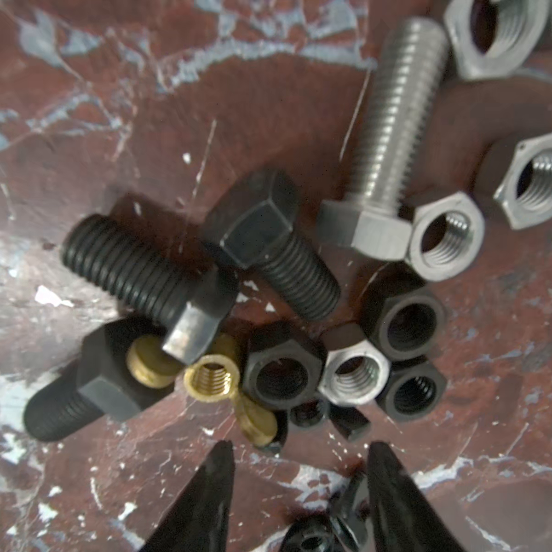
If this photo were flipped vertically, would the nuts at (x=445, y=233) appear on the right or left side of the gripper?
right
Suppose the nuts at (x=445, y=233) gets bumped rightward in the photo. Does that move it toward the centre?
no
